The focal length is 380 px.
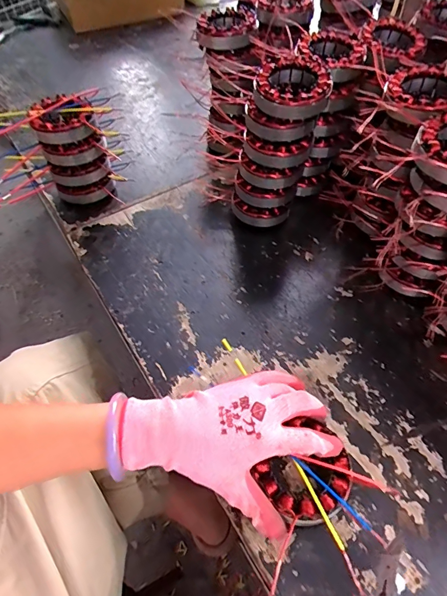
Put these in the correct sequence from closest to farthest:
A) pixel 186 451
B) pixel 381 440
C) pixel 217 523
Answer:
pixel 186 451 < pixel 381 440 < pixel 217 523

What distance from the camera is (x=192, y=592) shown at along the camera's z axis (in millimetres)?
760

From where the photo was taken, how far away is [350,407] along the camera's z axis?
0.404 meters

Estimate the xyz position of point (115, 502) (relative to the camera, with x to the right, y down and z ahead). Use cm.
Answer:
(-13.7, 26.0, 48.9)

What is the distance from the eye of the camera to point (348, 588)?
310 mm

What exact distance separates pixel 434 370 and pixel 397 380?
44mm

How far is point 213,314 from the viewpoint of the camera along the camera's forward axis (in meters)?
0.476

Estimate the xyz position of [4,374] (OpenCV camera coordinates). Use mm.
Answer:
(-249, 87, 438)

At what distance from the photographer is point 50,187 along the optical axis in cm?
61.5

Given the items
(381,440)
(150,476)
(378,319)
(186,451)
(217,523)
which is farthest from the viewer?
(217,523)

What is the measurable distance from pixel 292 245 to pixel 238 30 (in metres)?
0.297

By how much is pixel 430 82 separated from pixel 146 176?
41.6 centimetres

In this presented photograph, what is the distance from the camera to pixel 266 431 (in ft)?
1.009

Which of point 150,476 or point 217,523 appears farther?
point 217,523

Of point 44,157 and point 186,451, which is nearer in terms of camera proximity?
point 186,451

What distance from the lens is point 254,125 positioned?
0.467 metres

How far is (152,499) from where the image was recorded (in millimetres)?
527

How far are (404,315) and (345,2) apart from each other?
1.553 ft

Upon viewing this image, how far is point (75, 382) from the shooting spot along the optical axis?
488 mm

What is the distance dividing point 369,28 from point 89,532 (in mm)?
707

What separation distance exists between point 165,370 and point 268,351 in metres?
0.119

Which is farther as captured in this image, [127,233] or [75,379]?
[127,233]

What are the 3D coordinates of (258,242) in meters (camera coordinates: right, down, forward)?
(0.050, -0.079, 0.549)
